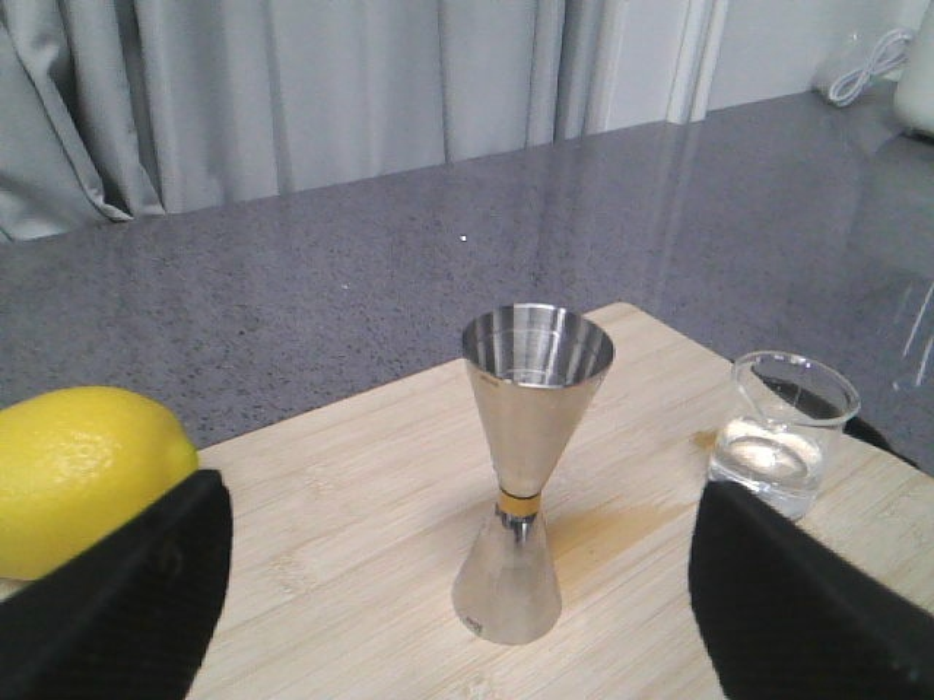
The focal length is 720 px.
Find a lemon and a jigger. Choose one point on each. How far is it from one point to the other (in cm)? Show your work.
Lemon: pixel (89, 452), depth ≈ 24.7 cm
Jigger: pixel (540, 360), depth ≈ 23.5 cm
Offset in the image plane ≈ 15.5 cm
Depth offset = 24.7 - 23.5 = 1.2 cm
Straight-line distance = sqrt(offset in the image plane^2 + depth offset^2) = sqrt(15.5^2 + 1.2^2) = 15.5 cm
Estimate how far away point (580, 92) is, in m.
0.850
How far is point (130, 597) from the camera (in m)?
0.082
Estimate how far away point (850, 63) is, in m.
1.063
